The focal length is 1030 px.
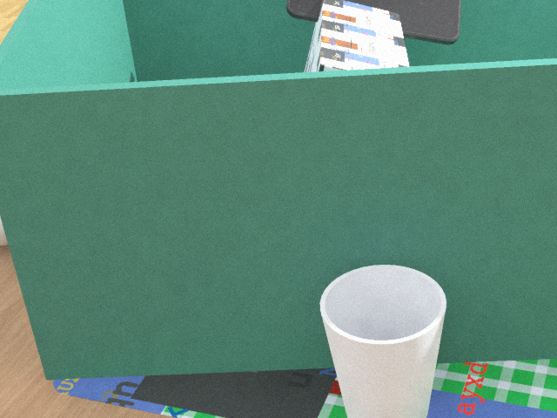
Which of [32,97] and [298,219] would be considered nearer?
[32,97]

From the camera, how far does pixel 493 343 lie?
0.689 metres

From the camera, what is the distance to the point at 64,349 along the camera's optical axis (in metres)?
0.707

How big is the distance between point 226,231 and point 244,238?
12 mm

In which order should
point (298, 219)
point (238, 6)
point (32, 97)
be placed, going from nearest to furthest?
point (32, 97), point (298, 219), point (238, 6)

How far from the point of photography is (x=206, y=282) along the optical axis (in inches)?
26.40

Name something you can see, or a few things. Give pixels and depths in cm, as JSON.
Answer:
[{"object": "cup", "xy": [384, 316], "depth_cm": 66.6}]

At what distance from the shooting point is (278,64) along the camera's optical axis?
1.013 m

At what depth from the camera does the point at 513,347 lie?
69.1 cm

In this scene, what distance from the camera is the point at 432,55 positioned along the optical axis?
3.284 feet

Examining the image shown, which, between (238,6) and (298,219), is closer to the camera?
(298,219)

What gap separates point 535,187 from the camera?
621 mm

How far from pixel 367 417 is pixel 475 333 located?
0.328 feet

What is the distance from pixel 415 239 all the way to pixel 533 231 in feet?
0.239

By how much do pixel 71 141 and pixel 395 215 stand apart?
20.1 centimetres

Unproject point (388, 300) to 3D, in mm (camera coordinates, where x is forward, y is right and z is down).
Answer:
(661, 71, 59)

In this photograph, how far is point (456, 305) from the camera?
67.3 cm

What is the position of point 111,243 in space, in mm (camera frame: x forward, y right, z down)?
(656, -105, 22)
